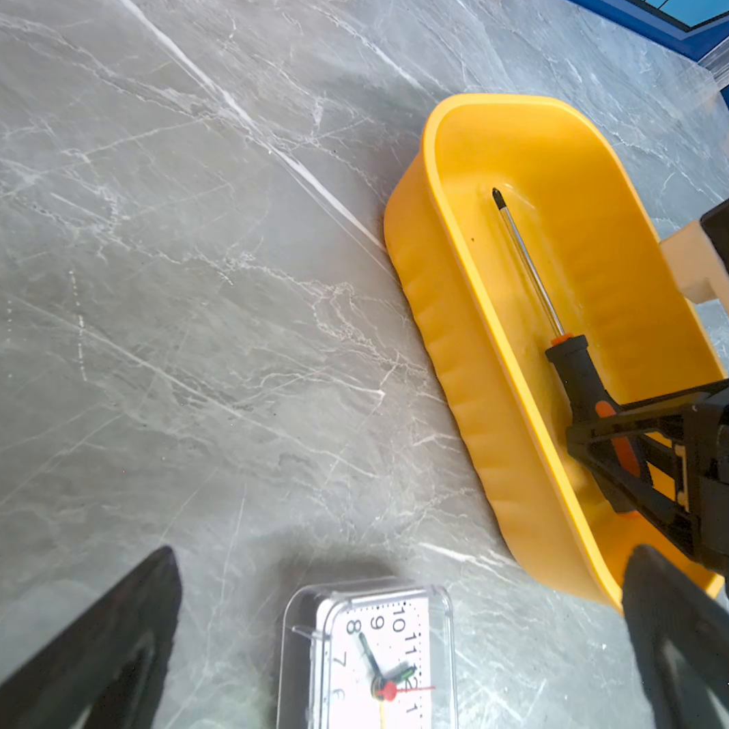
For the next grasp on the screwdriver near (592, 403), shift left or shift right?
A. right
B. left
A. right
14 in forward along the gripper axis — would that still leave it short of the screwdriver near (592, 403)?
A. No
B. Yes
A. No
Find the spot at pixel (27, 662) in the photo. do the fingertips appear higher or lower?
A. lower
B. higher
B. higher
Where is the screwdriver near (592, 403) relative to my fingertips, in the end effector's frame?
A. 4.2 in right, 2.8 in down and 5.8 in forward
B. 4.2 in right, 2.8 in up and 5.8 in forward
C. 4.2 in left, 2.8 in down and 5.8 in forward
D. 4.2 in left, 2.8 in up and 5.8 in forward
A. 4.2 in right, 2.8 in down and 5.8 in forward
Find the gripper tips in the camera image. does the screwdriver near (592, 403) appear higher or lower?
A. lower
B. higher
B. higher
